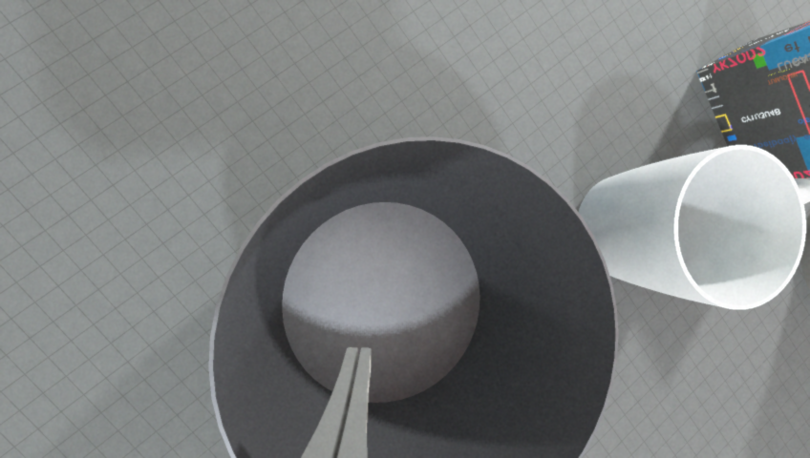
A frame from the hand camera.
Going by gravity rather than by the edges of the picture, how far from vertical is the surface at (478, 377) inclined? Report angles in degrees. 15
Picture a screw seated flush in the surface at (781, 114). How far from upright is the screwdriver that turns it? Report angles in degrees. 90
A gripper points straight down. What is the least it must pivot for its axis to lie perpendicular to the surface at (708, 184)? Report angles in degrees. 86
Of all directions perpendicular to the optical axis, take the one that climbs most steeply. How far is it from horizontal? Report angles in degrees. 13
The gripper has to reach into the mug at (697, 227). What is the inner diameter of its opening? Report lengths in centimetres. 7.0
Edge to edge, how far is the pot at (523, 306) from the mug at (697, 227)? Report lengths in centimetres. 4.7
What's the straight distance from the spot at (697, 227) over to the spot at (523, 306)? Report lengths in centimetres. 12.5
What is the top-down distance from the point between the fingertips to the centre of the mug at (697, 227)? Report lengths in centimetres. 18.0
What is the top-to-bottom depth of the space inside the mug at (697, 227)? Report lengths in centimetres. 7.5
